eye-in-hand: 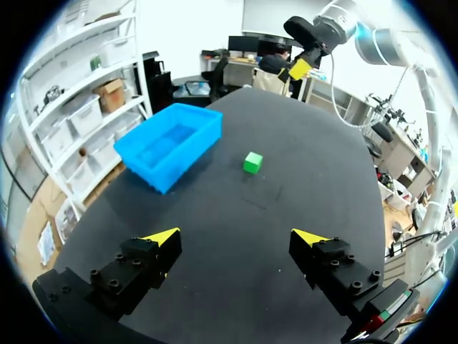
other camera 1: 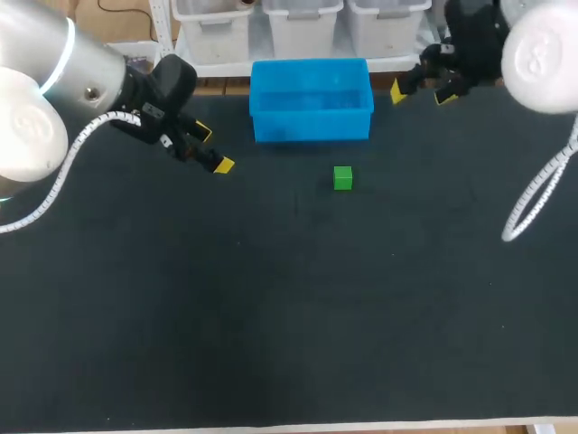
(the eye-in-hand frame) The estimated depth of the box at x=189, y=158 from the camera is 30.8 centimeters.
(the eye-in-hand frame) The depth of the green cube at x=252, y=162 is 30.4 centimeters.
